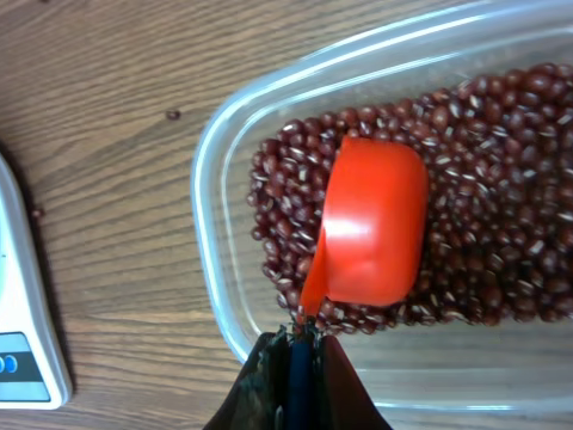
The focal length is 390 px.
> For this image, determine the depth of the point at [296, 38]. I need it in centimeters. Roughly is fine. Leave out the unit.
20
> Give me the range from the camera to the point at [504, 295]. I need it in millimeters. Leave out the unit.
140
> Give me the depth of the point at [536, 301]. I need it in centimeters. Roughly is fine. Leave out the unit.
13
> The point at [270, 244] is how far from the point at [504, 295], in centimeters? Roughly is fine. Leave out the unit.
9
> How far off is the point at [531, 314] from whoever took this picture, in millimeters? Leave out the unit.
136
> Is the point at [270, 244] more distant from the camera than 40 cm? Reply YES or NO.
NO
